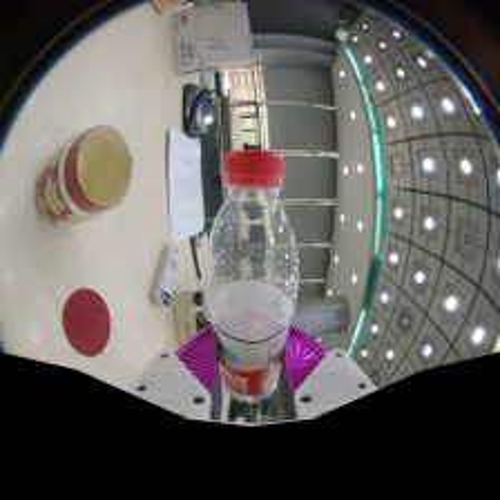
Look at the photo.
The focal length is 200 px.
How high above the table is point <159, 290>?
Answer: 22 mm
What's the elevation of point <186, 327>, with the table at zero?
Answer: 32 mm
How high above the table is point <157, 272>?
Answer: 0 mm
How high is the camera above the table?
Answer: 221 mm
